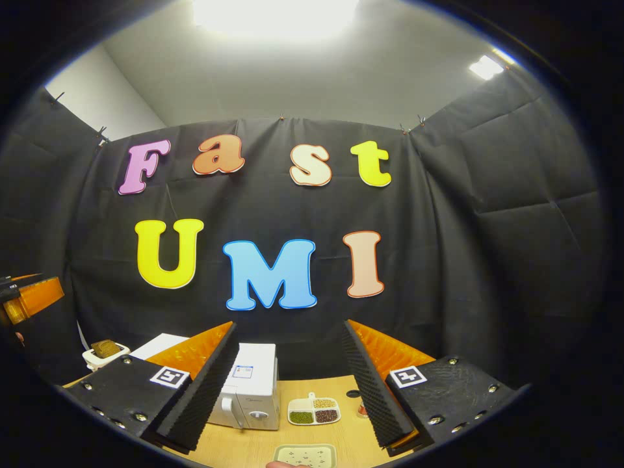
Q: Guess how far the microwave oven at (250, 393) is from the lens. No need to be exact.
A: 29 cm
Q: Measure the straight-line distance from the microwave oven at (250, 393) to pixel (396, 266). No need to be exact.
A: 76 cm
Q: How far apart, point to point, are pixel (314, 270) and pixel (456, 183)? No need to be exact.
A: 70 cm
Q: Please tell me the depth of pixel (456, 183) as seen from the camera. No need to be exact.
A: 67 cm
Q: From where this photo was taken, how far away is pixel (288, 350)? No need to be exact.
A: 69 cm
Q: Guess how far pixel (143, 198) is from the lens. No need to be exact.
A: 65 cm
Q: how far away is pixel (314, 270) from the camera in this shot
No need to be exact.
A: 77 cm
